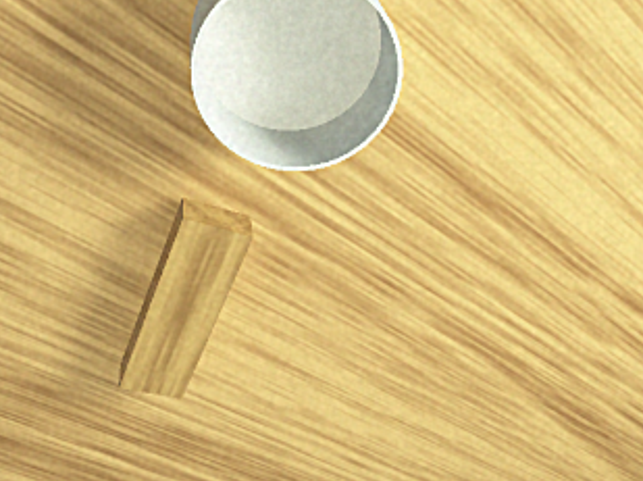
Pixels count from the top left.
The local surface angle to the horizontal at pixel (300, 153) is 89 deg.
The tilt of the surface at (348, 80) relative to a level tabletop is 0 deg.
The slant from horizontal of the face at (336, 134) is 89 deg.
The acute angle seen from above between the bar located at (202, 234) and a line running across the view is 67 deg.
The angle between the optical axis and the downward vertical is 35 deg.
